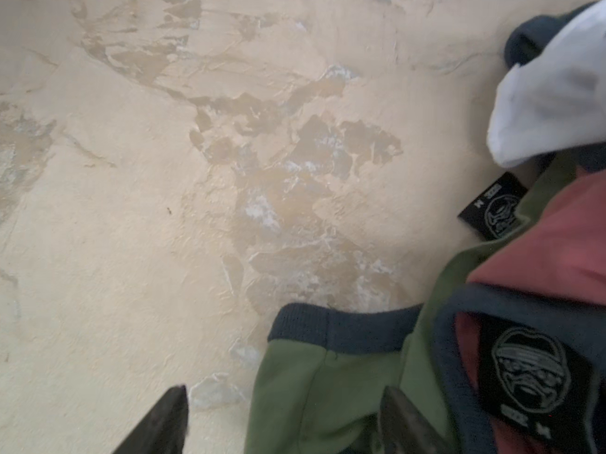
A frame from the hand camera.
Compared to the black label, is the cloth at pixel [306, 392] more to the left or to the right in this photo? Answer in JSON. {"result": "left"}
down or up in the image to keep the gripper away from the black label? Answer in JSON. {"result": "down"}
Is the cloth at pixel [306, 392] down or up from the black label as it appears in the image? Answer in JSON. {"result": "down"}
